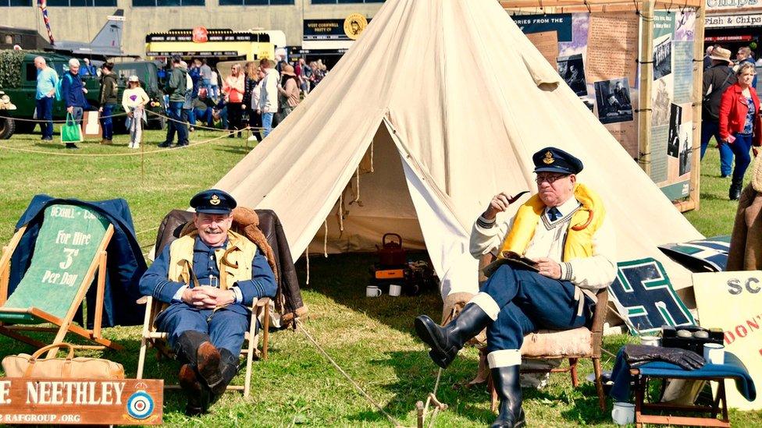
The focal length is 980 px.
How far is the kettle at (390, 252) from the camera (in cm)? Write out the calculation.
Opposite edges: (392, 232), (392, 267)
True span: about 31.2 cm
Span in the image = 267 - 232 = 35 px
Depth = focal length * true span / span in the image = 980 * 31.2 / 35 = 873.6 cm
